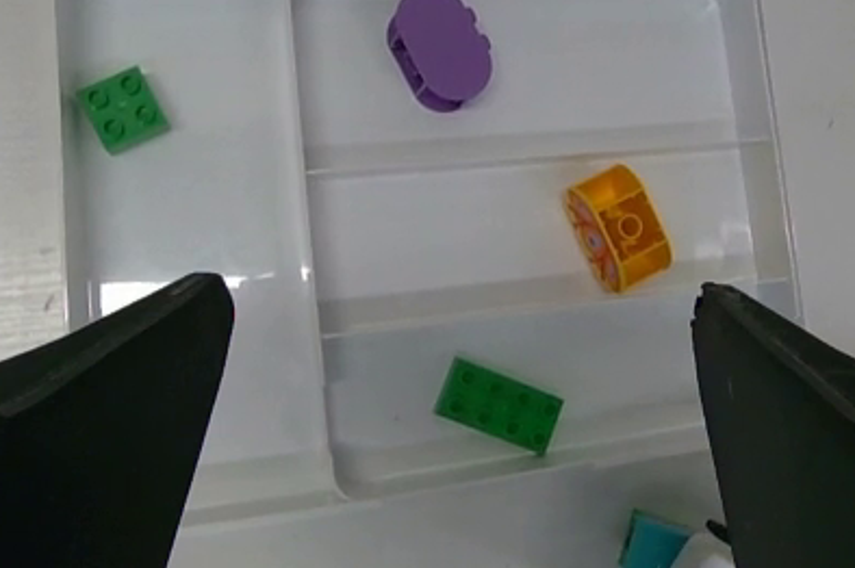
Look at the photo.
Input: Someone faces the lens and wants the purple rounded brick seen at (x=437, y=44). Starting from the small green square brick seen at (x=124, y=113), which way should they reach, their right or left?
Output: left
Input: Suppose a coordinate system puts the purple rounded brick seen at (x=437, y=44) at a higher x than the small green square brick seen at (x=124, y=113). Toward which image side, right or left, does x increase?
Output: right
